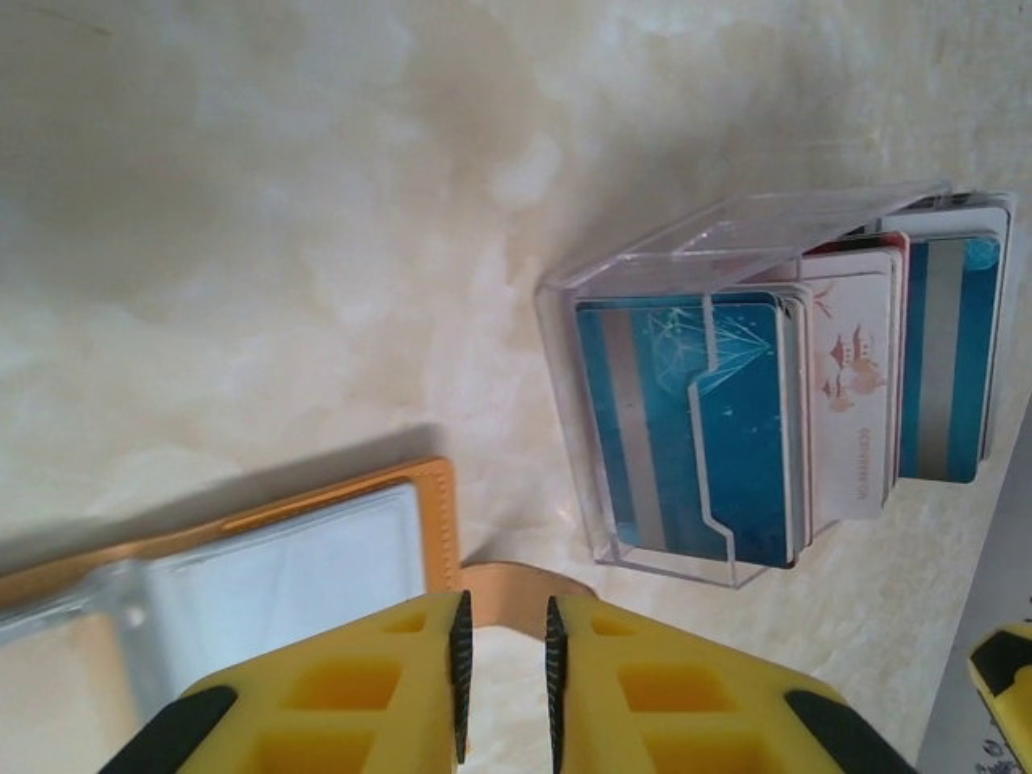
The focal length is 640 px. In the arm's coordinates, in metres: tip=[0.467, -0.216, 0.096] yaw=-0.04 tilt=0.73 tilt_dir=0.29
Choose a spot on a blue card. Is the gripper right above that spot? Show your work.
Blue card: pixel (955, 273)
Going straight down, the gripper lands at: (302, 475)
Offset right in the picture ≈ 0.168 m
Offset up in the picture ≈ 0.047 m
Picture right, in the arm's axes = (cos(yaw), sin(yaw)) = (cos(-0.04), sin(-0.04)) = (0.999, -0.040)
Picture up, in the arm's axes = (-sin(yaw), cos(yaw)) = (0.040, 0.999)
Move = offset right × picture right + offset up × picture up = 0.168 × (0.999, -0.040) + 0.047 × (0.040, 0.999) = (0.170, 0.040) m
Target = tip + move = (0.467, -0.216) + (0.170, 0.040) = (0.637, -0.176) m
Distance to move = √(0.170² + 0.040²) = 0.175 m
Lined up (within 0.02 m)? 0.175 ≥ 0.02, so no
